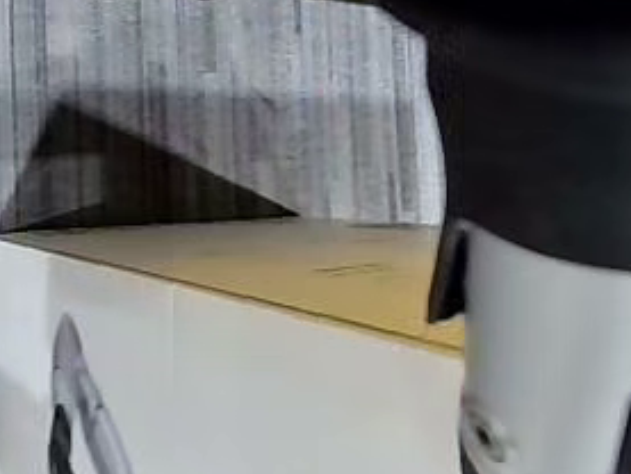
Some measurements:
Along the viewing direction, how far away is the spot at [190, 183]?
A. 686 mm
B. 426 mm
A. 686 mm

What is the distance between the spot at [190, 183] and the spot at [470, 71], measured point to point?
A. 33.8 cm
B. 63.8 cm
B. 63.8 cm

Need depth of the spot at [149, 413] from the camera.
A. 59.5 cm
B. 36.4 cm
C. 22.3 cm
B. 36.4 cm

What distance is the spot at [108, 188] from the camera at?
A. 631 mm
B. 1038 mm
A. 631 mm

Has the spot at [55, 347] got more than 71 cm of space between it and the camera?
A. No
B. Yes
A. No

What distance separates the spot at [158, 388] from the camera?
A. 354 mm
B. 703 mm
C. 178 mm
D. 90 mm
A. 354 mm

